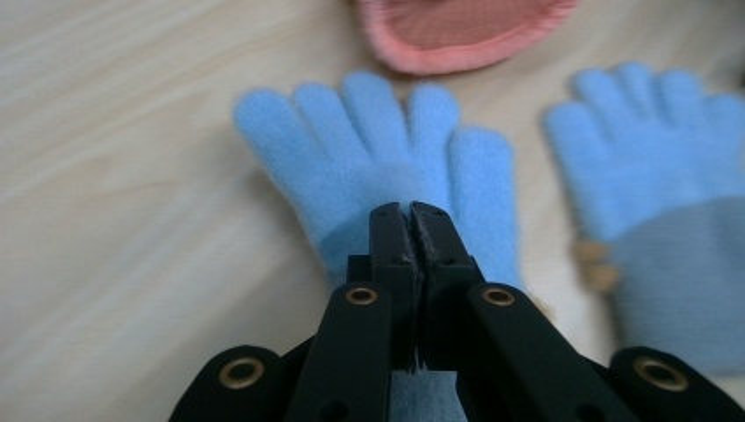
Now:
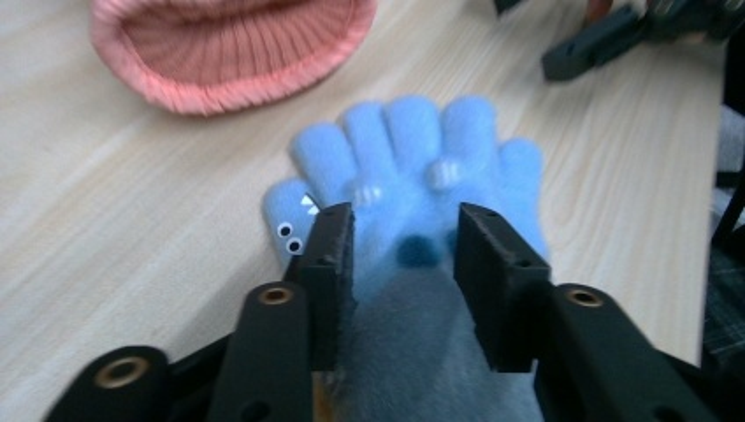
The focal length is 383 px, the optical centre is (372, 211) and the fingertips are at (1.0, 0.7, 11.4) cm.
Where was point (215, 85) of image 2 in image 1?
[433, 49]
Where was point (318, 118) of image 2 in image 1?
[507, 91]
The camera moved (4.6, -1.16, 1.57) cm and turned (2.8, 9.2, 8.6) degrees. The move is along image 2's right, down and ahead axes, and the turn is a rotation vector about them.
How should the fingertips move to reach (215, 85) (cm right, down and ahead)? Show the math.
Same point in image 1: (433, 49)
Lens distortion: small
With the camera's turn undone = (433, 49) rotated by (-2.8, -9.2, -8.6) degrees = (348, 69)
Disparity in x = 348 - 215 = 133 px
Pixels from centre = 348 - 372 = -24 px
Depth = (focal length · move right - pixels from centre · move ahead) / disparity = (383 · 4.6 - (-24) · 1.57) / 133 = (1761.8 - (-37.68)) / 133 = 1799.48 / 133 = 13.5 cm
Right of the camera = (x - centre x) · depth / focal length = (215 - 372) · 13.5 / 383 = -5.5 cm
Down from the camera = (y - centre y) · depth / focal length = (85 - 211) · 13.5 / 383 = -4.4 cm
Offset = (right, down, depth) - fingertips = (-5.5, -4.4, 13.5) - (1.0, 0.7, 11.4) = (-6.5, -5.1, 2.1) cm
Would closing now pinch that exact spot? no
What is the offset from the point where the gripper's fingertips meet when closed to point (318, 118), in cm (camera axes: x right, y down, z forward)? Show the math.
Same point in image 1: (507, 91)
Lens distortion: small
With the camera's turn undone = (507, 91) rotated by (-2.8, -9.2, -8.6) degrees = (423, 102)
Disparity in x = 423 - 318 = 105 px
Pixels from centre = 423 - 372 = 51 px
Depth = (focal length · move right - pixels from centre · move ahead) / disparity = (383 · 4.6 - 51 · 1.57) / 105 = (1761.8 - 80.07) / 105 = 1681.73 / 105 = 16.0 cm
Right of the camera = (x - centre x) · depth / focal length = (318 - 372) · 16.0 / 383 = -2.3 cm
Down from the camera = (y - centre y) · depth / focal length = (118 - 211) · 16.0 / 383 = -3.9 cm
Offset = (right, down, depth) - fingertips = (-2.3, -3.9, 16.0) - (1.0, 0.7, 11.4) = (-3.3, -4.6, 4.6) cm
Would closing now pinch that exact spot? no
